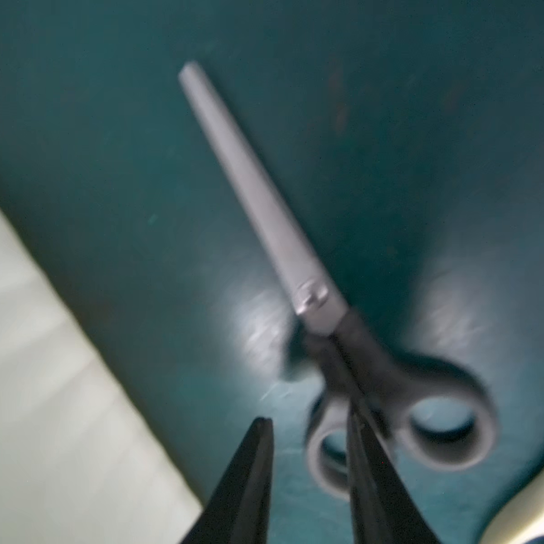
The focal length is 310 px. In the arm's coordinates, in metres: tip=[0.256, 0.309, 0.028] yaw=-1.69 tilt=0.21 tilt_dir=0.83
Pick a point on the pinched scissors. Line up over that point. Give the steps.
Pinched scissors: pixel (396, 386)
Where the gripper would land: (314, 408)
Offset right in the image ~ 0.027 m
Offset up in the image ~ 0.012 m
Image right, in the arm's axes = (cos(yaw), sin(yaw)) = (cos(-1.69), sin(-1.69)) = (-0.119, -0.993)
Image up, in the arm's axes = (-sin(yaw), cos(yaw)) = (0.993, -0.119)
Move = offset right * image right + offset up * image up = 0.027 * (-0.119, -0.993) + 0.012 * (0.993, -0.119) = (0.009, -0.028) m
New position = tip + move = (0.256, 0.309) + (0.009, -0.028) = (0.265, 0.281) m
Distance to move = sqrt(0.009**2 + (-0.028)**2) = 0.029 m
Already lined up (within 0.02 m)? 0.029 >= 0.02, so no
